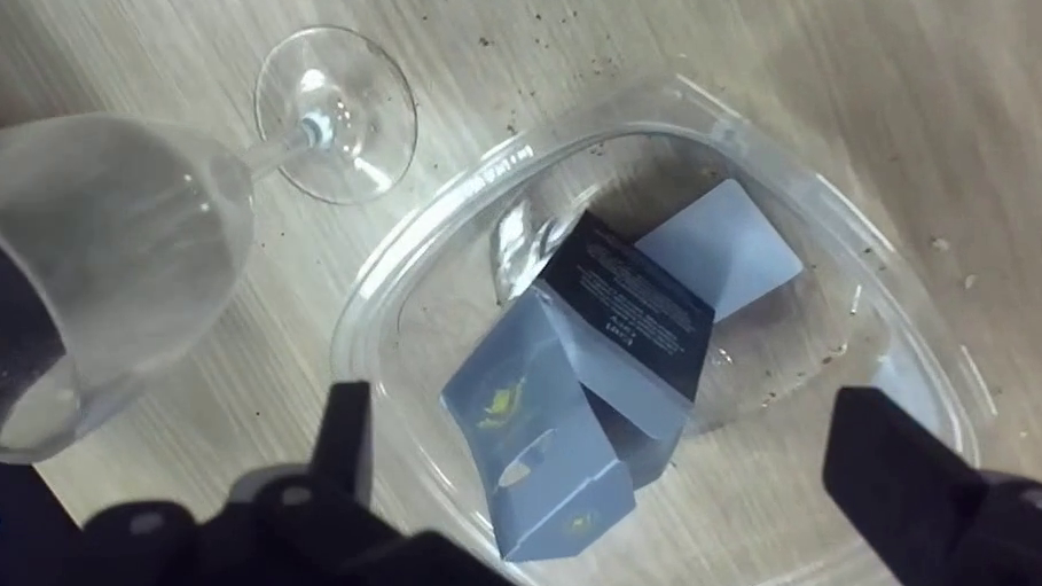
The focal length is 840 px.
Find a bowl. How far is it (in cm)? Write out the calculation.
Pixel: (737, 531)
Endpoints: (437, 195), (859, 578)
Apparent size = √((859 - 437)² + (578 - 195)²) = 570 px
Real size ≈ 26.2 cm
Distance from the camera = focal length × real size / apparent size = 840 × 26.2 / 570 = 38.6 cm
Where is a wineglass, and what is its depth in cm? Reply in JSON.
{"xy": [39, 250], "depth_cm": 19.3}
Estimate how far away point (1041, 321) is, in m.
0.31
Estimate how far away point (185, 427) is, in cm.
51.1
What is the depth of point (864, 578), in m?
0.39
